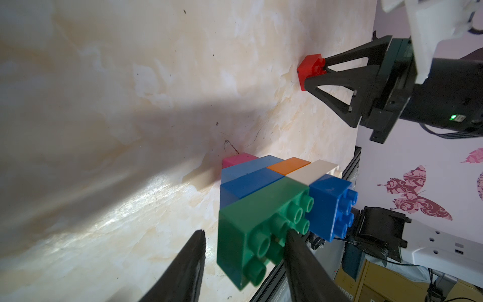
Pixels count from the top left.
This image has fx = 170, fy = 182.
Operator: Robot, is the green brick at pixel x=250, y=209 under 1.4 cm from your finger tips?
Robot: no
